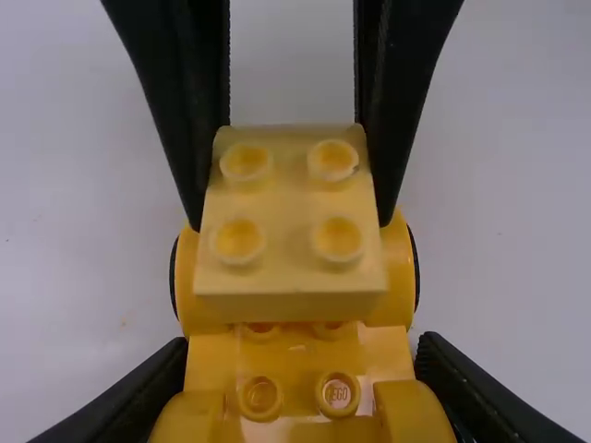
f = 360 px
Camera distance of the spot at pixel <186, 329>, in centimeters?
approx. 8 cm
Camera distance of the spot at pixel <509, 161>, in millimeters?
approx. 136 mm
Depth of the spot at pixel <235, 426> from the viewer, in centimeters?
approx. 7 cm
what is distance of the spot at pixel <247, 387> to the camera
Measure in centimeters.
approx. 8 cm
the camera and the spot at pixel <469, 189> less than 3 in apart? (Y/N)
N
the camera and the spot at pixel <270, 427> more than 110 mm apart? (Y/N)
N
